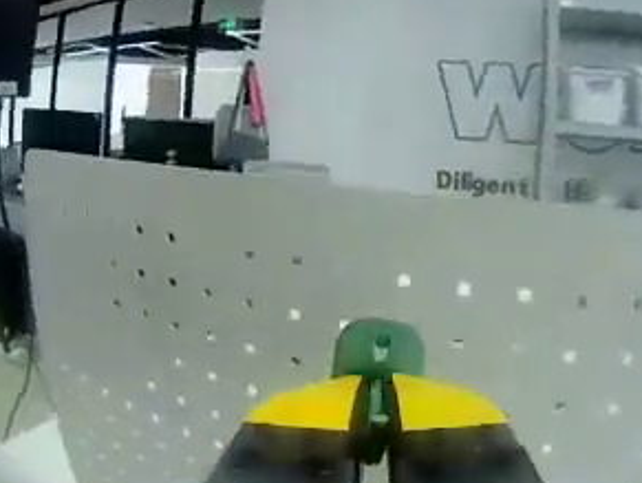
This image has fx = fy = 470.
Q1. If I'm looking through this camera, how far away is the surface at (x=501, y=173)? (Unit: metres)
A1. 2.49 meters

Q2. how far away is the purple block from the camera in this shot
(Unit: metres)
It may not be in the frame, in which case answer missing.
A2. missing

